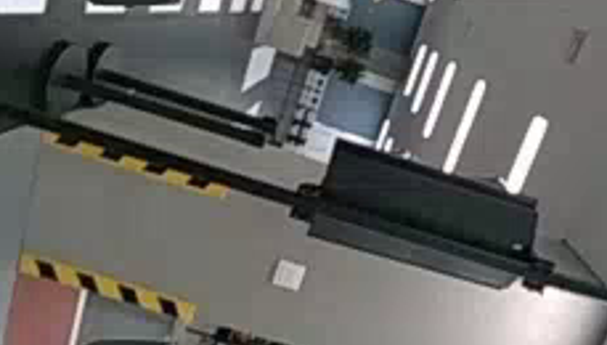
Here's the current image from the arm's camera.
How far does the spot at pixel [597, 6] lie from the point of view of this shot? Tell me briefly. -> It's 3.91 metres away.
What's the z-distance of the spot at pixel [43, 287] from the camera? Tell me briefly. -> I'd estimate 3.32 metres.
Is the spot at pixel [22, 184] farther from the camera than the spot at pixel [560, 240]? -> no
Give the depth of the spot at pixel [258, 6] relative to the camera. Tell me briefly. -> Estimated at 6.16 metres.
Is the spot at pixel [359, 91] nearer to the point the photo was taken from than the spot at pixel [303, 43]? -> no
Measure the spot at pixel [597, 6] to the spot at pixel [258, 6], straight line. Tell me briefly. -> Roughly 3.47 metres.
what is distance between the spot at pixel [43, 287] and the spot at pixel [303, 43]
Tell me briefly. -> ~4.46 metres
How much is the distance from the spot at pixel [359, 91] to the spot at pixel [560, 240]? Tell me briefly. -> About 9.54 metres apart.
